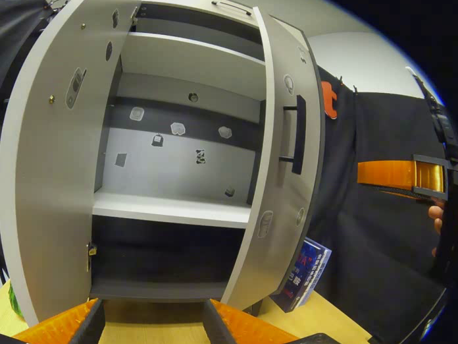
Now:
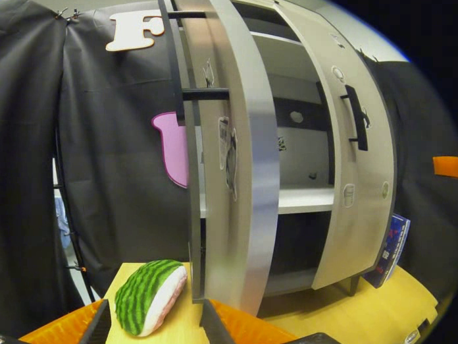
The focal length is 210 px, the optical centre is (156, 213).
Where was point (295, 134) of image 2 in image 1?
[219, 149]
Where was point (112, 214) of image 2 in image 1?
hidden
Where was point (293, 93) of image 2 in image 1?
[230, 109]
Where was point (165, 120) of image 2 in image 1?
hidden
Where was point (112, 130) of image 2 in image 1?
hidden
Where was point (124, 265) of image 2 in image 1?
hidden
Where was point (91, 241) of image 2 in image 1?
hidden
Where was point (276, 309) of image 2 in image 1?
[158, 316]
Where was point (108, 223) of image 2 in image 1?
hidden
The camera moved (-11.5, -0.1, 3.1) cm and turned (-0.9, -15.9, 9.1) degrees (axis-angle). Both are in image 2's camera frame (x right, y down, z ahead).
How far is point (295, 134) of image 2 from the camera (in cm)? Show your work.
Same point in image 1: (219, 149)
Lens distortion: too large to triangulate
Depth by eye ≈ 50.5 cm
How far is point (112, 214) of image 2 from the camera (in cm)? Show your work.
Same point in image 1: hidden, so can't triangulate
Depth by eye ≈ 69.6 cm
